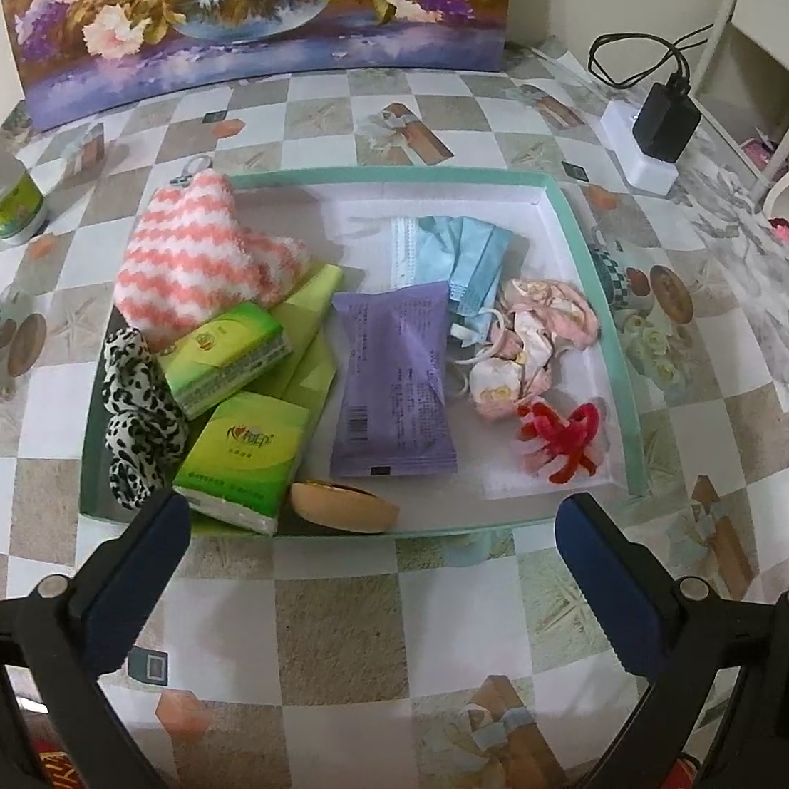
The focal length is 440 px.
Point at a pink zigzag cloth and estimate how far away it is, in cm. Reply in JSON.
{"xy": [202, 255], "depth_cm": 22.0}
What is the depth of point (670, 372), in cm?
24.8
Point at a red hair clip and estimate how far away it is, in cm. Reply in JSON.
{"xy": [561, 437], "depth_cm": 20.3}
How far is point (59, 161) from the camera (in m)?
0.357
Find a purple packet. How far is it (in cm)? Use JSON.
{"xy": [398, 376], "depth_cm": 21.7}
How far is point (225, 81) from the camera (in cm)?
40.3
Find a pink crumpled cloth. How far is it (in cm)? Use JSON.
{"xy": [533, 333], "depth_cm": 22.4}
